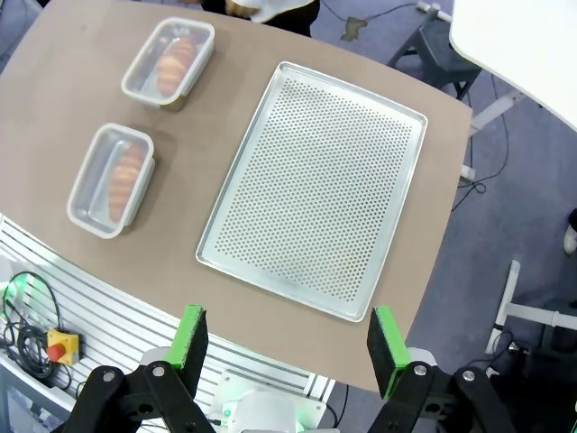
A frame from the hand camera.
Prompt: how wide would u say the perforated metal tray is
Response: 0.307 m.

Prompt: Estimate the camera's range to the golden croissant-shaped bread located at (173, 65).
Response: 0.541 m.

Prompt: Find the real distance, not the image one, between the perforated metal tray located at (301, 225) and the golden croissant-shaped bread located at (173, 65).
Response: 0.387 m.

